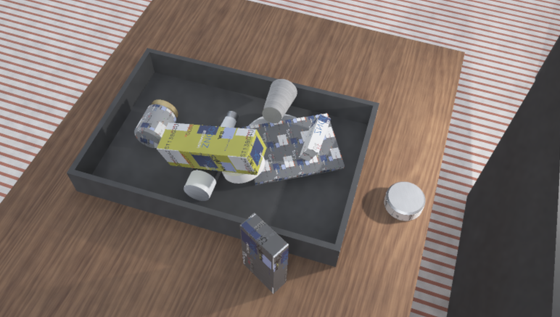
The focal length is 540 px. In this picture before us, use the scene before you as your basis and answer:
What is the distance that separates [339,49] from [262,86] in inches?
11.03

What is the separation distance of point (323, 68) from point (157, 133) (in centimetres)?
48.8

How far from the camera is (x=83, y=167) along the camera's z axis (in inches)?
46.45

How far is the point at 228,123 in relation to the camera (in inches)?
49.65

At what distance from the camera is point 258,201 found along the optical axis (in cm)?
119.3

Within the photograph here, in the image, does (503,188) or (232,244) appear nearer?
(232,244)

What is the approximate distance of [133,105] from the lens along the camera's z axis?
1.340 m

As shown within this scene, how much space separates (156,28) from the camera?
1.513 meters

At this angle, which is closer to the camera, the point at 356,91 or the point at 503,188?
the point at 356,91

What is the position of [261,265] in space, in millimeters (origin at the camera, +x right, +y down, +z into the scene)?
(-35, 204, 1019)

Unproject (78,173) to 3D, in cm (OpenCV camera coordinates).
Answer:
(-43.0, 3.3, 114.2)

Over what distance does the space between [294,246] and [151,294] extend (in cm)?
30.0

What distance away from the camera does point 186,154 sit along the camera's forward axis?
111.8cm

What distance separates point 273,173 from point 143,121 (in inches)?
12.73

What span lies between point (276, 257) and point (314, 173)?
1.016 feet

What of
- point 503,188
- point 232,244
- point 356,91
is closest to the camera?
point 232,244

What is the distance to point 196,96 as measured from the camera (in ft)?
4.481

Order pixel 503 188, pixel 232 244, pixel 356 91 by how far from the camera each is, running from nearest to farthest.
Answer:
pixel 232 244 < pixel 356 91 < pixel 503 188

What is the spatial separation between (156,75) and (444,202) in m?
1.161

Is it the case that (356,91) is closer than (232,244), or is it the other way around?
(232,244)

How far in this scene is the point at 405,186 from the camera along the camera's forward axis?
1.184 m

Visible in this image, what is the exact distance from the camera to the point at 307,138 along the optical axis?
1.195m

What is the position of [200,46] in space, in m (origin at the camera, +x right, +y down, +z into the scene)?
(-0.219, -0.310, 1.475)
